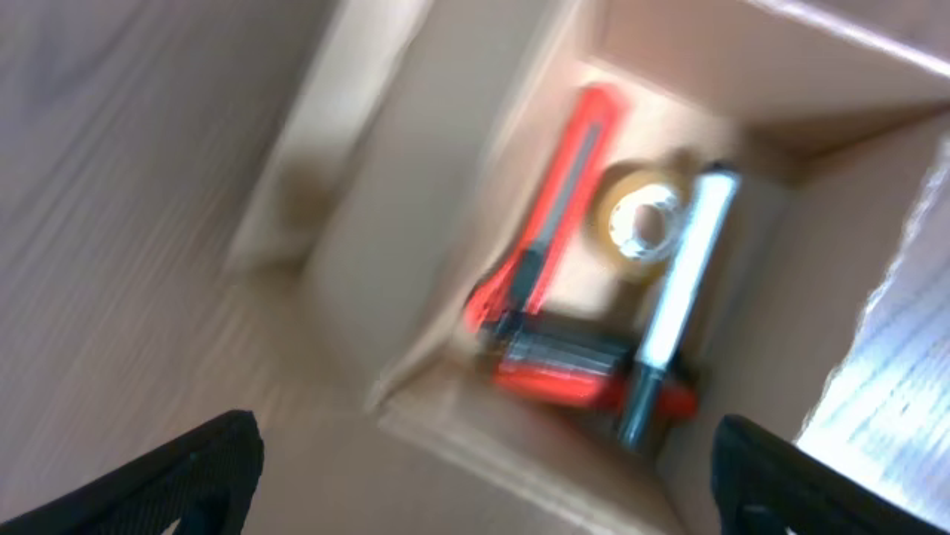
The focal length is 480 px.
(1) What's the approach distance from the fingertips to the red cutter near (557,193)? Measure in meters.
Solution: The red cutter near (557,193) is 0.183 m ahead.
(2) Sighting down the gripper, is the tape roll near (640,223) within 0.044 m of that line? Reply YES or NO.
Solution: NO
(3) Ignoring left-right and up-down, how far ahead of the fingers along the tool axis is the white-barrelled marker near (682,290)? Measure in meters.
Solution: Something like 0.142 m.
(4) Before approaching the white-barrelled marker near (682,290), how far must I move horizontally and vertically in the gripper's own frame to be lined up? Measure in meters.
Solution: Move the gripper 0.103 m right and 0.044 m down.
